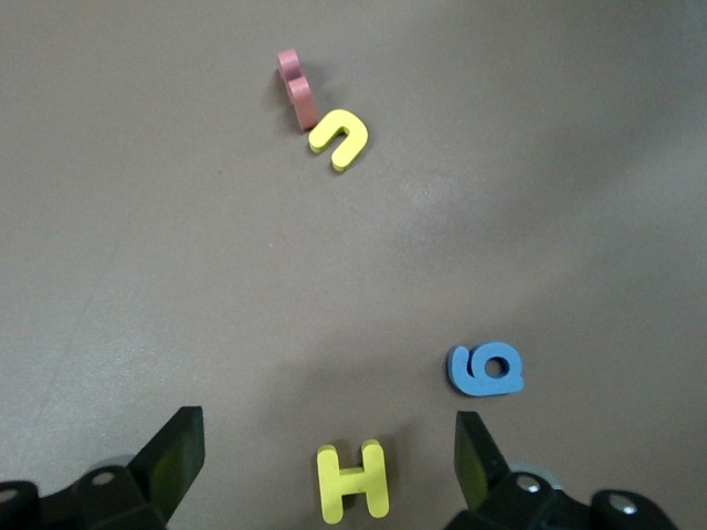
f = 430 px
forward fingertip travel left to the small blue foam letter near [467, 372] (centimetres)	3.1
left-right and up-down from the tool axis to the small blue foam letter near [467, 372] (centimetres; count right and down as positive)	+6.1, -1.3
